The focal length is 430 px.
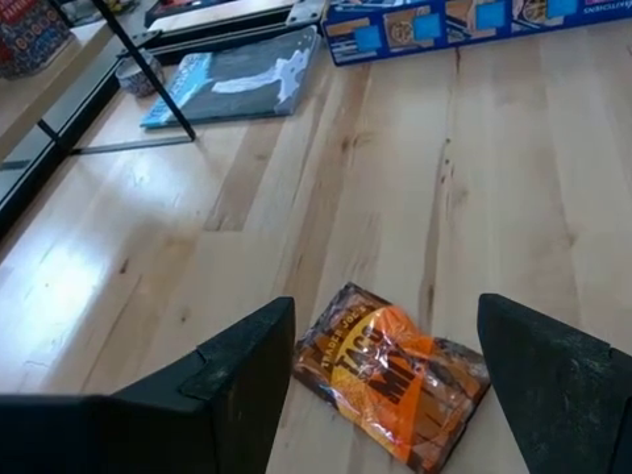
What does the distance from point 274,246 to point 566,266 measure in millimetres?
225

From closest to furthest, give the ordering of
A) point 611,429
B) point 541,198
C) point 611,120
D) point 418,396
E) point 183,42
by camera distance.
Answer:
point 611,429 → point 418,396 → point 541,198 → point 611,120 → point 183,42

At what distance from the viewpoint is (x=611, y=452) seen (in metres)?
0.057

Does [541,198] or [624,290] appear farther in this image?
[541,198]

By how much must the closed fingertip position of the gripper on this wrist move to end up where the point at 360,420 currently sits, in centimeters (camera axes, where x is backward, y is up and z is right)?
(-14.3, -9.0, 1.0)

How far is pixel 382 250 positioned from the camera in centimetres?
33.1

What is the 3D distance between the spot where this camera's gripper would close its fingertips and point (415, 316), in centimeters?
19.1

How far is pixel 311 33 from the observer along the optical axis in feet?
1.810

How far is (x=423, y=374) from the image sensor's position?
0.245 m

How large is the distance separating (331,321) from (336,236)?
8.1 centimetres

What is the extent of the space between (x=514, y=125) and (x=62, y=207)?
0.498 meters

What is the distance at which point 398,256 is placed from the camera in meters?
0.323

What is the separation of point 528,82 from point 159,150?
0.413 metres

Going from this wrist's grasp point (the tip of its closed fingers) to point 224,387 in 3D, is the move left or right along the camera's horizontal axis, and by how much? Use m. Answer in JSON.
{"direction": "left", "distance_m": 0.030}

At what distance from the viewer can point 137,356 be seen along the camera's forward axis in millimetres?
345

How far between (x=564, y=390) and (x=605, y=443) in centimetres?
1.0

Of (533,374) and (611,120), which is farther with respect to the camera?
(611,120)

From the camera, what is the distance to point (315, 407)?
10.75 inches

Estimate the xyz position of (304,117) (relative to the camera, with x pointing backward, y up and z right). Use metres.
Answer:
(-0.473, 0.131, -0.012)

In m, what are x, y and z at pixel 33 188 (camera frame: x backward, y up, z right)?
(-0.550, 0.060, -0.351)

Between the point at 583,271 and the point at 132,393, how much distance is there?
0.290 m

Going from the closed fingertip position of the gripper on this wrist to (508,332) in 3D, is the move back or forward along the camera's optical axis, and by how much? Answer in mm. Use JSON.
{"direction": "back", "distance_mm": 23}

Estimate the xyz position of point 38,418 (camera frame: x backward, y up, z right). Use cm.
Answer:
(-3.6, -1.5, -2.3)

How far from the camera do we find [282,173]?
0.428 meters

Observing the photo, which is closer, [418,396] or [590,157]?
[418,396]

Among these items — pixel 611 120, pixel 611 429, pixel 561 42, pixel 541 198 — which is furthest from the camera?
pixel 561 42

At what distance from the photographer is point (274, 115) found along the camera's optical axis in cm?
49.3
